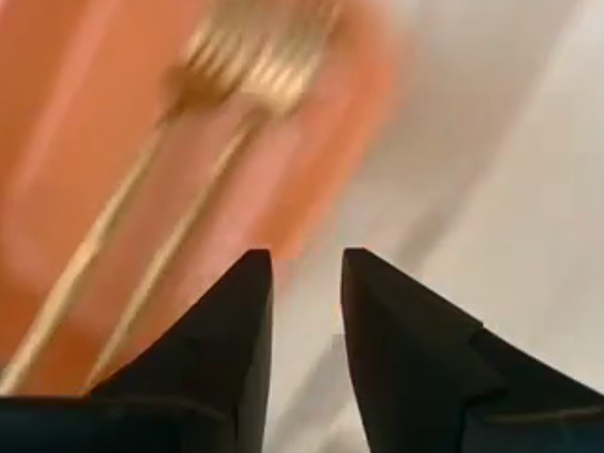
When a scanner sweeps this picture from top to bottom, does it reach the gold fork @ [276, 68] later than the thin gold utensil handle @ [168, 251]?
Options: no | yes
no

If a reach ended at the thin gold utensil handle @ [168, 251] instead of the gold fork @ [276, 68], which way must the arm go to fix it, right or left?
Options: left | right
right

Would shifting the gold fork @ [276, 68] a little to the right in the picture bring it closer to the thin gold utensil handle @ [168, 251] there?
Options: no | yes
no

